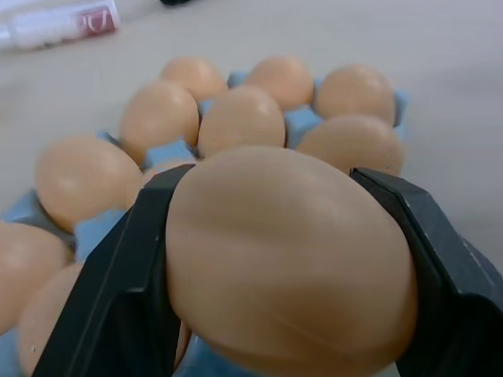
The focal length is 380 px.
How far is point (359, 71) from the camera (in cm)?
20.1
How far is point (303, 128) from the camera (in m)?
0.17
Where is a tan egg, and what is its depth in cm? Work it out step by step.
Location: (84, 174)
Opposite edges: (39, 198), (127, 157)
Apparent span = √((127 - 39)² + (198 - 157)²) = 97 px
Real span ≈ 3.8 cm
Distance from the camera = focal length × real span / apparent span = 380 × 3.8 / 97 = 14.9 cm
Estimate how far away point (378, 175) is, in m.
0.09
